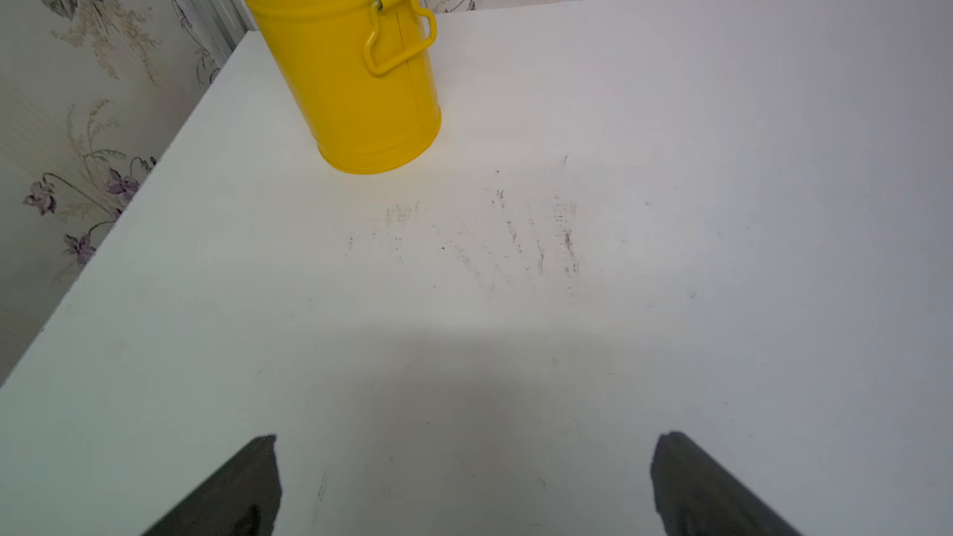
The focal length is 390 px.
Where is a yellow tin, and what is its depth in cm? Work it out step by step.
Pixel: (352, 68)
Edge pixels: (284, 77), (422, 7)
Span in pixels = √((422 − 284)² + (77 − 7)²) = 155 px
True span ≈ 8.6 cm
Distance = focal length × true span / span in pixels = 390 × 8.6 / 155 = 21.6 cm
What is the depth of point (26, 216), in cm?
25.4
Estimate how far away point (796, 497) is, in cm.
13.5
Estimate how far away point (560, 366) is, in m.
0.170
